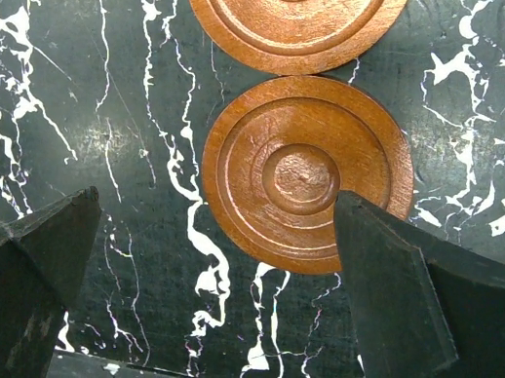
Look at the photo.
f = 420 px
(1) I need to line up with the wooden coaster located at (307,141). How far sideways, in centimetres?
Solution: Looks like 4.6 cm to the right.
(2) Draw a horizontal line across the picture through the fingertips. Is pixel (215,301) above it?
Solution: No.
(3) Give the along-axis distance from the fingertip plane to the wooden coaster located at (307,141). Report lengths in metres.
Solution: Approx. 0.059 m.
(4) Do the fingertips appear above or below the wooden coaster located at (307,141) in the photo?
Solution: The fingertips appear below the wooden coaster located at (307,141) in the photo.
